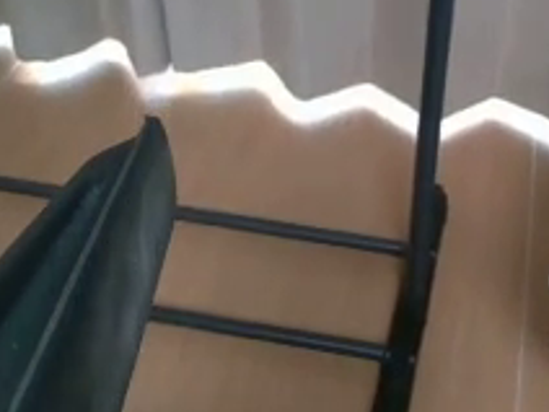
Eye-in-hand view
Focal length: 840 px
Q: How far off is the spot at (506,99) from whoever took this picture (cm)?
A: 125.5
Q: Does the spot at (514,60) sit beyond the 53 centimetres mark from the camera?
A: yes
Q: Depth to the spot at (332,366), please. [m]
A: 0.981
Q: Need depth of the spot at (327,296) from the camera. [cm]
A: 105.4
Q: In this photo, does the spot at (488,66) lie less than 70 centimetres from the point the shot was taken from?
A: no
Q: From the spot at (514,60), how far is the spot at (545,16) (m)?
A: 0.095
